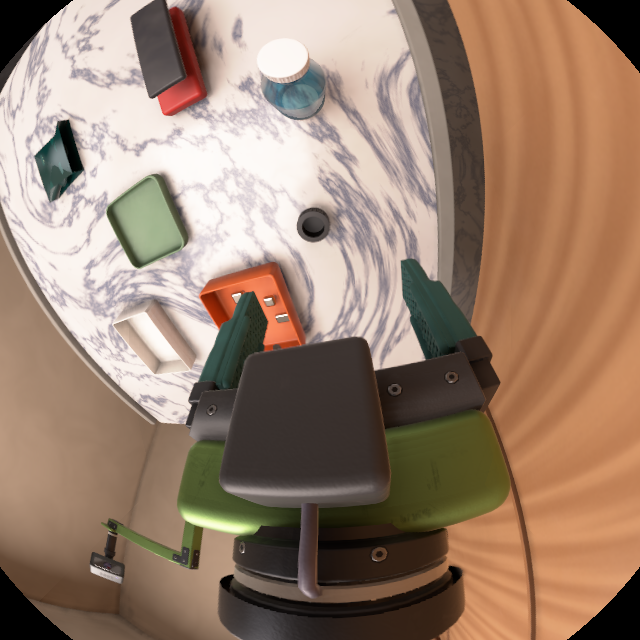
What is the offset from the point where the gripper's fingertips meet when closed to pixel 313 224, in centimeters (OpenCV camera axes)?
(-1.5, -11.5, 16.5)

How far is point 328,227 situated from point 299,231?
3.9cm

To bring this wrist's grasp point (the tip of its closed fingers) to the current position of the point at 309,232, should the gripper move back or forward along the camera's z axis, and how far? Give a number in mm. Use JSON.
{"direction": "forward", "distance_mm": 169}

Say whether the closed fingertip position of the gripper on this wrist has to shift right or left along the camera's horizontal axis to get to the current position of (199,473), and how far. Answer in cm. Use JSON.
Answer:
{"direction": "left", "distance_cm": 4.2}

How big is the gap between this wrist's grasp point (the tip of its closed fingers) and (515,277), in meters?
0.21

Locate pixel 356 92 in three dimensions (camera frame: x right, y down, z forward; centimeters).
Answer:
(4.5, -27.9, 20.4)

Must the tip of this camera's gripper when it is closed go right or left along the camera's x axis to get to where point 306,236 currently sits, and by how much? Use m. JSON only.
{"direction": "left", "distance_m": 0.024}

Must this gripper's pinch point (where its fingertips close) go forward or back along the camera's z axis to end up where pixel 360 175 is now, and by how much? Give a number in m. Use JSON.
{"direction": "forward", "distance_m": 0.121}

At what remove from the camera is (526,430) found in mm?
194

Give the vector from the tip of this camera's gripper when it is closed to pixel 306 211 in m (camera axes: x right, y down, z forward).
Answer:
(-0.024, -0.124, 0.141)

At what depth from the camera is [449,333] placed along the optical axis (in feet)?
0.29

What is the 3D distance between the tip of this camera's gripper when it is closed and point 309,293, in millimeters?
245

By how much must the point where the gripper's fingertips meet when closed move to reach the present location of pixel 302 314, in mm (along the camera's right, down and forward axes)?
(-37, 8, 271)

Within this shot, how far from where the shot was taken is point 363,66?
0.18 m

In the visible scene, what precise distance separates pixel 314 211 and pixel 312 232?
0.139 ft

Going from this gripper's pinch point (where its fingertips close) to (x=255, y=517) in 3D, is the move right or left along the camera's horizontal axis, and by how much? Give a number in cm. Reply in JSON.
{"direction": "left", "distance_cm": 2.2}

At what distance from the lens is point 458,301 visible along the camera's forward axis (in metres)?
1.35

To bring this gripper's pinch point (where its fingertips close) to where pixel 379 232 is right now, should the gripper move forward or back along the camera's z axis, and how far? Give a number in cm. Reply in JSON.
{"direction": "forward", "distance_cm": 17.3}

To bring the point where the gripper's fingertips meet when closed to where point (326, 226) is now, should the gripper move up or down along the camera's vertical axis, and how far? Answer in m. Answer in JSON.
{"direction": "up", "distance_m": 0.104}

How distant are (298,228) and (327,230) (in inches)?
1.51
